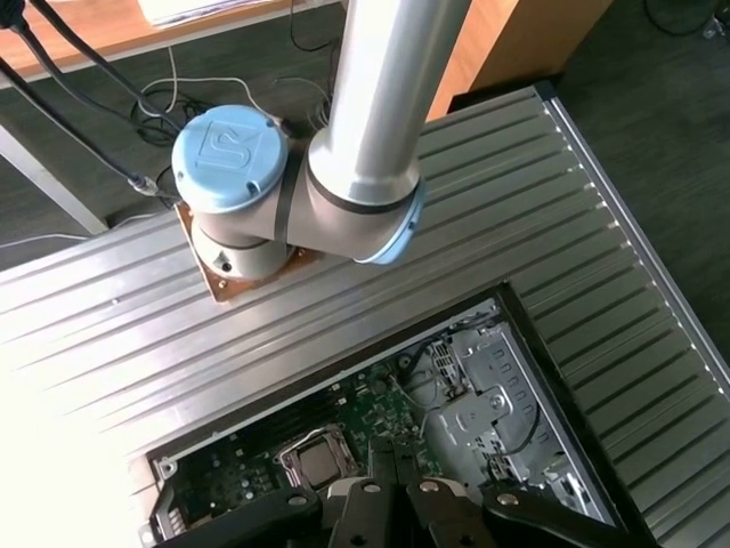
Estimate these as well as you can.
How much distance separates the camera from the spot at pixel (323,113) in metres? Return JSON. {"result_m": 1.76}
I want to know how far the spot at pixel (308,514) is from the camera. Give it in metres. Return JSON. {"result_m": 0.10}
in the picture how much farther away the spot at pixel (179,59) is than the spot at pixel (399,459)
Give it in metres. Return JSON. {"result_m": 1.59}
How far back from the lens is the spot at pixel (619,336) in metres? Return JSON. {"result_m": 0.72}
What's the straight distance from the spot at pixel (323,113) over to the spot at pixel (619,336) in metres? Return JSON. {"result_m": 1.39}
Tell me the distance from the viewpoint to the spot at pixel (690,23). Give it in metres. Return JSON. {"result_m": 2.25}
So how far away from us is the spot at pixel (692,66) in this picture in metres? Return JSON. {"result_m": 2.16}
